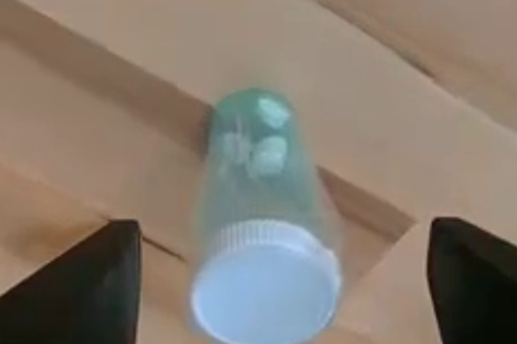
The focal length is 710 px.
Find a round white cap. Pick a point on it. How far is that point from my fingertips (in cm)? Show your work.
Where the fingertips would meet: at (298, 247), depth: about 10.9 cm
Round white cap: at (268, 274), depth: about 11.8 cm
Ahead = object depth - fingertip depth = 11.8 - 10.9 = 0.9 cm
Right of the fingertips: about -0.4 cm
Down from the fingertips: about 0.6 cm
Straight-line distance = sqrt(ahead^2 + right^2 + down^2) = sqrt(0.9^2 + (-0.4)^2 + 0.6^2) = 1.2 cm
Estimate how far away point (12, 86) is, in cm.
16.8
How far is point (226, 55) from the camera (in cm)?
16.0
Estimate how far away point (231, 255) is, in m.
0.117
